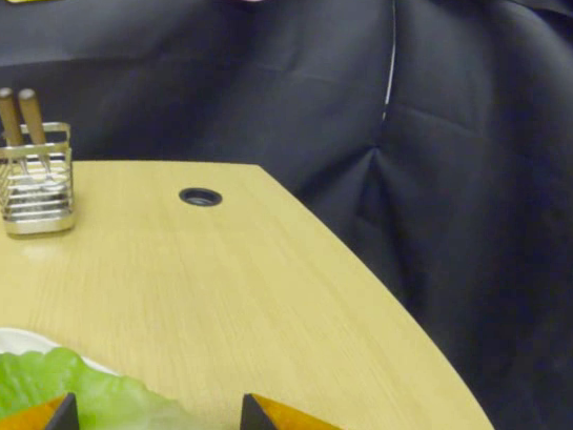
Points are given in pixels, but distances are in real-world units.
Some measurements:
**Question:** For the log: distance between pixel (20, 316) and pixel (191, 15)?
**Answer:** 679 mm

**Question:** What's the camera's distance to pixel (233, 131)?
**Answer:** 724 mm

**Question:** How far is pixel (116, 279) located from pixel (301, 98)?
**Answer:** 637 mm

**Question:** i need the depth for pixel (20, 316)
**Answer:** 171 mm

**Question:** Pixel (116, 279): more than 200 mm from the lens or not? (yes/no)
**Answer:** yes

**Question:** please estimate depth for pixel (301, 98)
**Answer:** 735 mm

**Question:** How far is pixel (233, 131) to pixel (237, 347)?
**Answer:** 605 mm

